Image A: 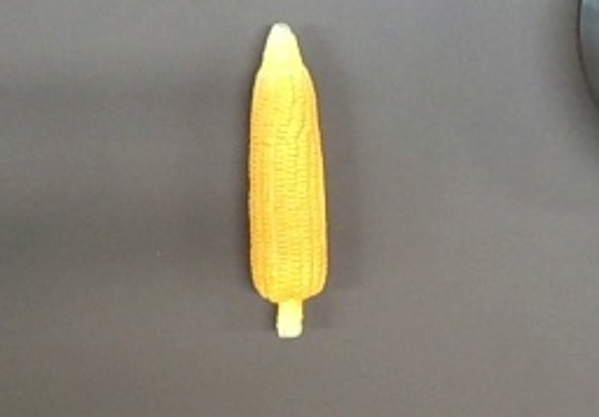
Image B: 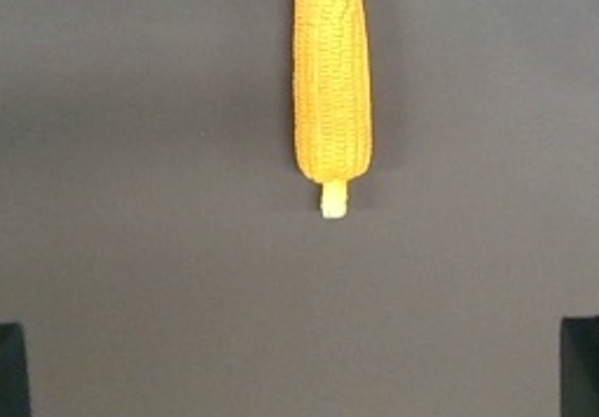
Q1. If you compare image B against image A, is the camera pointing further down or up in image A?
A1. up

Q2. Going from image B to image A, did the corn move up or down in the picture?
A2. down

